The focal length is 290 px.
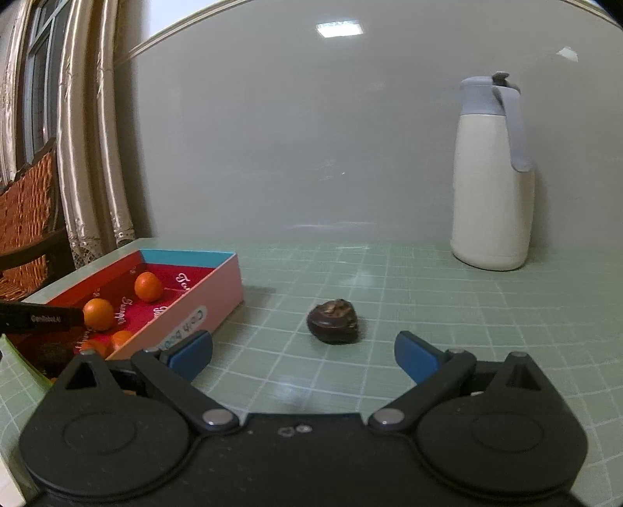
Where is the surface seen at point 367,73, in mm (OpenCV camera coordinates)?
(110, -326, 410)

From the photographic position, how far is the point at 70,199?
1.891 ft

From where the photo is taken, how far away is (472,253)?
0.347 metres

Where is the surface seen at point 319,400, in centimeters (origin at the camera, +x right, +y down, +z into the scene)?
(1.1, 9.4, 18.7)

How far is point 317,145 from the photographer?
48.9cm

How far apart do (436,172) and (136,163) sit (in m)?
0.716

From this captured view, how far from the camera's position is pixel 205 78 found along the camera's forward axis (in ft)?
1.673

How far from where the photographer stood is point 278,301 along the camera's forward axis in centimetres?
32.4

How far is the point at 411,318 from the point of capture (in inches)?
10.52

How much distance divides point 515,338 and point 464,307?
0.231ft

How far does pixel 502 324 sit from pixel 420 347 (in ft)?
0.644

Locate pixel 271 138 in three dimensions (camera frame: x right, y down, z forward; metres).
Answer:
(-0.060, -0.241, 0.513)

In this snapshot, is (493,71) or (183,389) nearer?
(183,389)

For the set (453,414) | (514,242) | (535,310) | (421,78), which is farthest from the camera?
(421,78)

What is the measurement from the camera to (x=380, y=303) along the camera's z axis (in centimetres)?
30.0

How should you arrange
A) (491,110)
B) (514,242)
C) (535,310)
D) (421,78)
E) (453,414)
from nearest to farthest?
1. (453,414)
2. (535,310)
3. (491,110)
4. (514,242)
5. (421,78)

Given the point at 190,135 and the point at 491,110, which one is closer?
the point at 491,110

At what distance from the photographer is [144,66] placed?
544 millimetres

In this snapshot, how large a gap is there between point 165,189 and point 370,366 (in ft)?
2.131

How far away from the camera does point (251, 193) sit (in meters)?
0.571

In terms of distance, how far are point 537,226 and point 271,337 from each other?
48.2 centimetres

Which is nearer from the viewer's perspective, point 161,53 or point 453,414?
point 453,414

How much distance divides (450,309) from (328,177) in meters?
0.328
